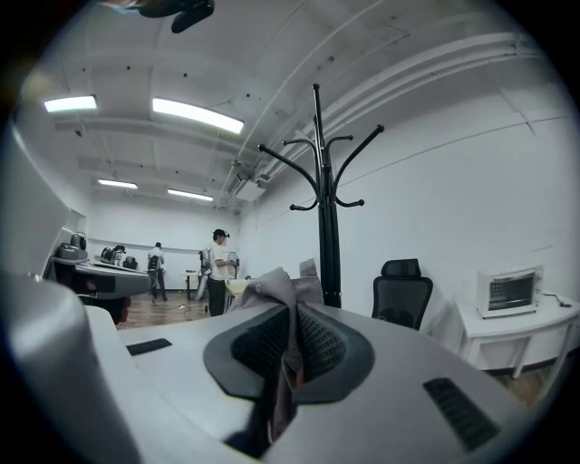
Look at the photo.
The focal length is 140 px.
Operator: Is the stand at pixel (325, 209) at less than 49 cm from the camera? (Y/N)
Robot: Y
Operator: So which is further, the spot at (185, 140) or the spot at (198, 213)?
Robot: spot at (198, 213)
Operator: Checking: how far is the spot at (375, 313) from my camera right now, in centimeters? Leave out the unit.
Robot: 106
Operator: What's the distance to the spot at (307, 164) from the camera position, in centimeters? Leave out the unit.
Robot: 245
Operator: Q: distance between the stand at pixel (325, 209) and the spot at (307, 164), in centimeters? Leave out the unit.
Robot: 243
